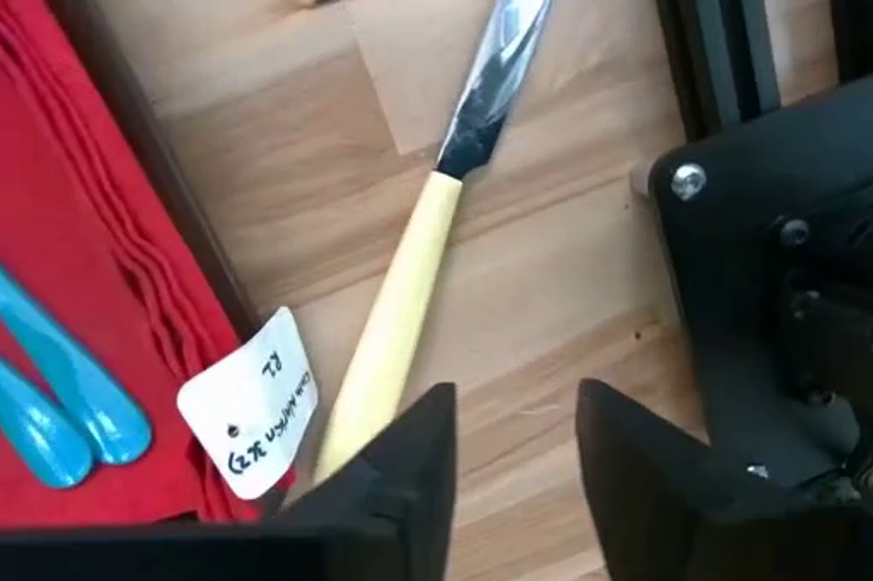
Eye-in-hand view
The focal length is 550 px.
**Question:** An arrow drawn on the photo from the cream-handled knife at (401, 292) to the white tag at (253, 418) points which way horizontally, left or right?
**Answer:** Left

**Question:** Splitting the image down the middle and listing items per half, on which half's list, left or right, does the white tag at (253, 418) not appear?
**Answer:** Right

